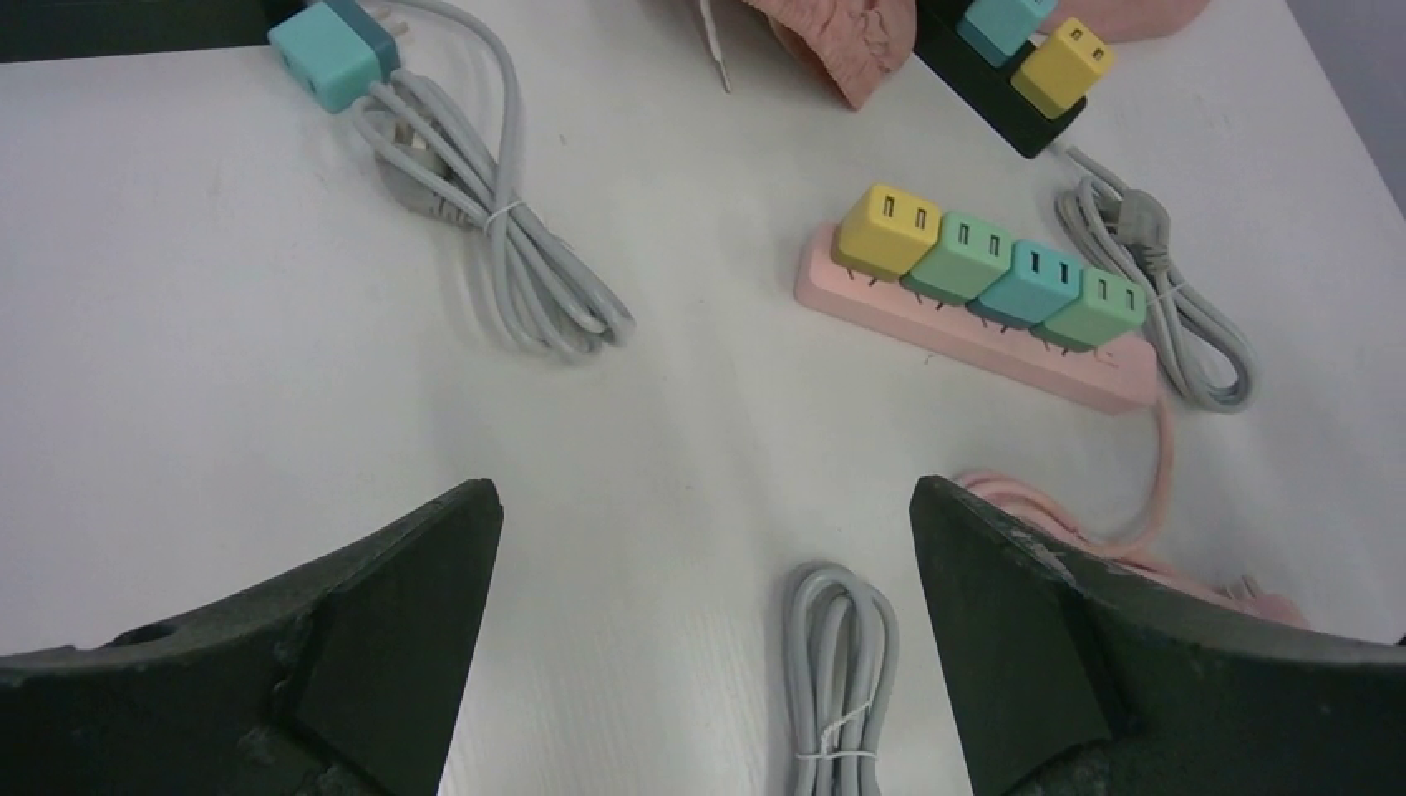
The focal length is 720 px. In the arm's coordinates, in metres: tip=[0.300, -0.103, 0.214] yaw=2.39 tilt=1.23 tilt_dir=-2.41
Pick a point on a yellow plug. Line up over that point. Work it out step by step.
Yellow plug: at (1061, 70)
Going straight down, the gripper lands at: (602, 580)
Error right in the image ≈ 0.260 m
Error up in the image ≈ 0.305 m
Image right, in the arm's axes = (cos(yaw), sin(yaw)) = (cos(2.39), sin(2.39)) = (-0.731, 0.683)
Image up, in the arm's axes = (-sin(yaw), cos(yaw)) = (-0.683, -0.731)
Move = error right * image right + error up * image up = 0.260 * (-0.731, 0.683) + 0.305 * (-0.683, -0.731) = (-0.398, -0.045) m
Goal = tip + move = (0.300, -0.103) + (-0.398, -0.045) = (-0.098, -0.148) m
Distance to move = sqrt((-0.398)^2 + (-0.045)^2) = 0.401 m
Lined up before moving (within 0.02 m)? 0.401 >= 0.02, so no
